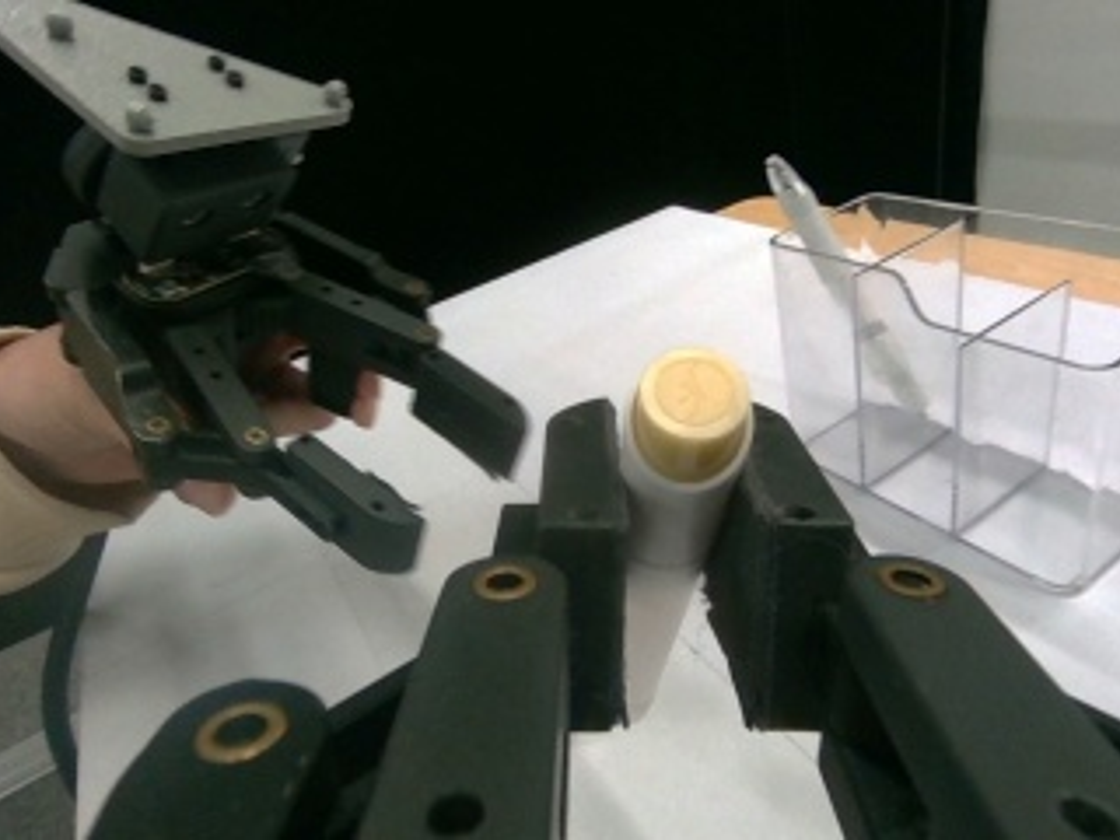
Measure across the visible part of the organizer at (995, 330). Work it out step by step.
Real size ≈ 11.6 cm
Edge pixels: (956, 537), (1001, 215)
Apparent size = √((1001 − 956)² + (537 − 215)²) = 325 px
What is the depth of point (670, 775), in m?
0.22
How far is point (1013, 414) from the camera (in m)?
0.23
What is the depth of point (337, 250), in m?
0.24
